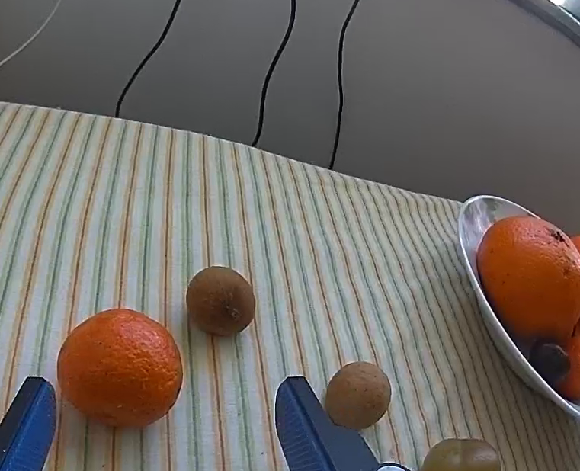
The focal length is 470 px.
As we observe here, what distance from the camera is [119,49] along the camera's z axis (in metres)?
0.365

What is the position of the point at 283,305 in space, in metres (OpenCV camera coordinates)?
(-0.003, 0.031, 0.205)

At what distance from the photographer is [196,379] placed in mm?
163

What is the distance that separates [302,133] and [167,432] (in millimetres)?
376

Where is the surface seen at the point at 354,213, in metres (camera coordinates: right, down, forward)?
(0.040, -0.014, 0.282)

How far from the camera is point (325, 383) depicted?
7.28 inches

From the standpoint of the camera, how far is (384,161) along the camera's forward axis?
0.525 meters

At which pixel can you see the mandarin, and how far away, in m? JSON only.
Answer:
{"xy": [119, 366], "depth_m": 0.121}

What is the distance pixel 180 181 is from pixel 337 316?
0.106 m

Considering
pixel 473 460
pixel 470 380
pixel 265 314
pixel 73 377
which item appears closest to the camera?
pixel 73 377

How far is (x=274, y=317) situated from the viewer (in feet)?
0.650

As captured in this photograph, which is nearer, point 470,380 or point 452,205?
point 470,380

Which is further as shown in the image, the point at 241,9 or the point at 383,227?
the point at 241,9

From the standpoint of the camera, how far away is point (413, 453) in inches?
6.93

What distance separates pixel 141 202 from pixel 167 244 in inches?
1.16

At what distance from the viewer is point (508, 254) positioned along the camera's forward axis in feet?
0.758

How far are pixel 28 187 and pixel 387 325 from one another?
18.5cm

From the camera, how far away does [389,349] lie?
213 millimetres
